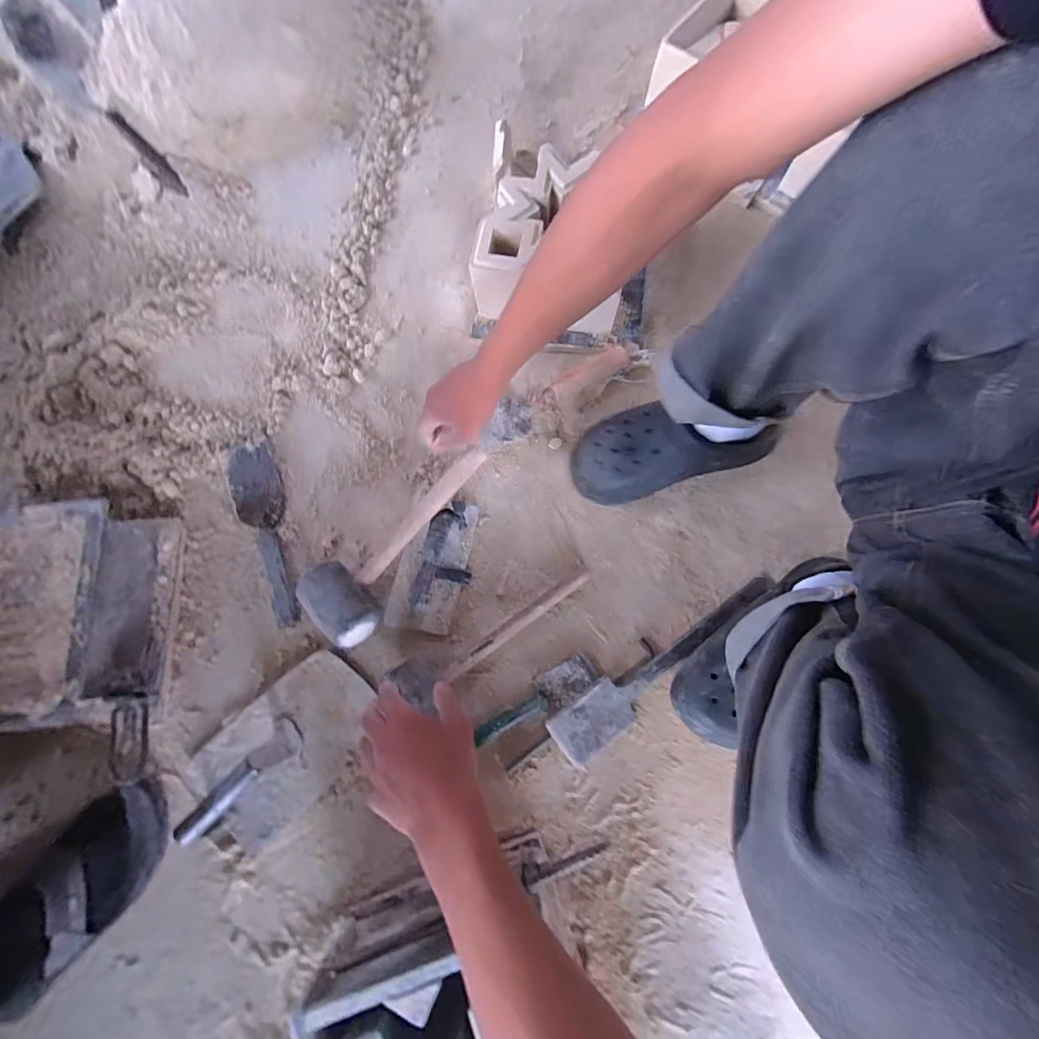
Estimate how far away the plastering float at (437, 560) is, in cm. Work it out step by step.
Edge pixels: (458, 500), (414, 632)
Actual size ≈ 18.1 cm
Size in the image = sqrt((458 - 414)^2 + (632 - 500)^2) = 139 px
Focal length ≈ 450 px
Depth = focal length * actual size / size in the image = 450 * 18.1 / 139 = 58.6 cm
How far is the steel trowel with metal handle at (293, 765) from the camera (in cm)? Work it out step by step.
Edge pixels: (192, 826), (364, 678)
Actual size ≈ 27.2 cm
Size in the image = sqrt((364 - 192)^2 + (826 - 678)^2) = 227 px
Depth = focal length * actual size / size in the image = 450 * 27.2 / 227 = 53.9 cm
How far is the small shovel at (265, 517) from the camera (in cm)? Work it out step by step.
Edge pixels: (246, 444), (291, 627)
Actual size ≈ 25.5 cm
Size in the image = sqrt((291 - 246)^2 + (627 - 444)^2) = 188 px
Depth = focal length * actual size / size in the image = 450 * 25.5 / 188 = 61.0 cm
